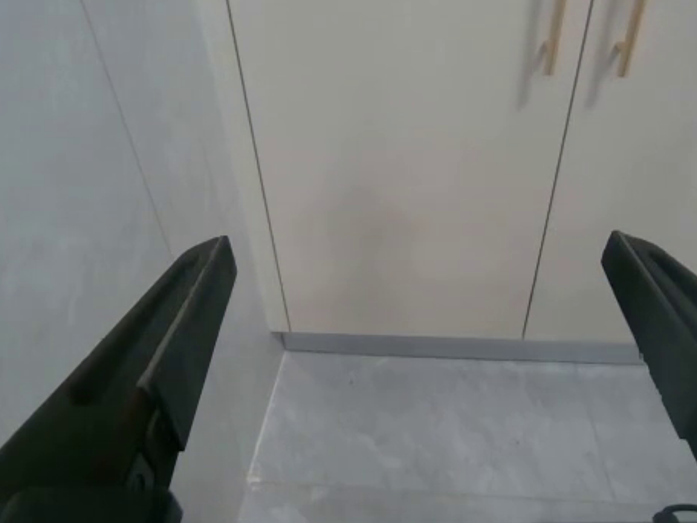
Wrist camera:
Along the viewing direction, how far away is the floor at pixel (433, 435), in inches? 30.6 inches.
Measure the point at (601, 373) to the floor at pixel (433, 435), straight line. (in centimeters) 33.8 centimeters.
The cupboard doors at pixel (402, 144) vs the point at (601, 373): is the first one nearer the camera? Yes.
